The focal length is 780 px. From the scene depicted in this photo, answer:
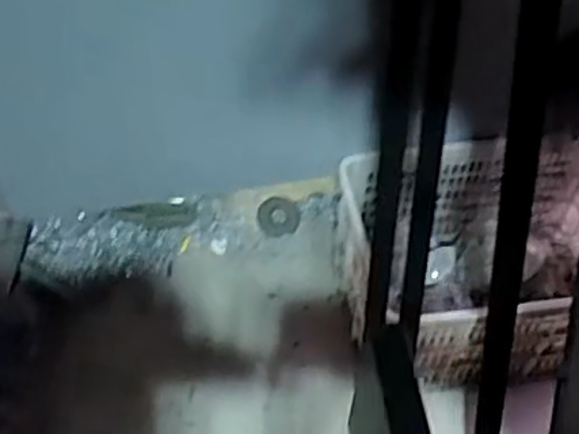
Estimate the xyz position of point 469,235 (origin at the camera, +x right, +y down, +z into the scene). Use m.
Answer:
(0.368, 0.037, 1.590)

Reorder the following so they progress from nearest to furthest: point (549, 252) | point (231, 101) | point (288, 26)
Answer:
point (288, 26)
point (231, 101)
point (549, 252)

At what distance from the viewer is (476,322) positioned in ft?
4.034

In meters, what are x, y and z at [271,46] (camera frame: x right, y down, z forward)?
(-0.029, -0.279, 1.270)

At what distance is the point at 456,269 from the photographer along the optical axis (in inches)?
59.15

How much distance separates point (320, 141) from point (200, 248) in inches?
14.94

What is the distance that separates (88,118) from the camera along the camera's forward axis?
139.2 cm

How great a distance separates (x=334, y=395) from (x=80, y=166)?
2.069 feet

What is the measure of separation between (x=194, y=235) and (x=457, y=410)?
2.109 feet

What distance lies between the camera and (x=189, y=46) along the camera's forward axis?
1277 millimetres

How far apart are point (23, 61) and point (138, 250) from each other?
48.7 cm

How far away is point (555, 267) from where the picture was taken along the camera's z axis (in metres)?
1.535

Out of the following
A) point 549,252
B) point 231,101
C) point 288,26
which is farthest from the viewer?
point 549,252

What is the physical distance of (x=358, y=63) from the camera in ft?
4.301

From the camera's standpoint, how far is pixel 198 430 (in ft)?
4.493

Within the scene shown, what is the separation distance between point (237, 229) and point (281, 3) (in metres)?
0.597

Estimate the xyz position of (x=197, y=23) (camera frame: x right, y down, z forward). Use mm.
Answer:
(-148, -310, 1241)

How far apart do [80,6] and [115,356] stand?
2.029ft

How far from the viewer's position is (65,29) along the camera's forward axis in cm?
125.8

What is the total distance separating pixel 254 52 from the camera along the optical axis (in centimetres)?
128.3

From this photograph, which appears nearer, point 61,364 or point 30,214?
point 61,364

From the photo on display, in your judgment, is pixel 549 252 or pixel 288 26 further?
pixel 549 252
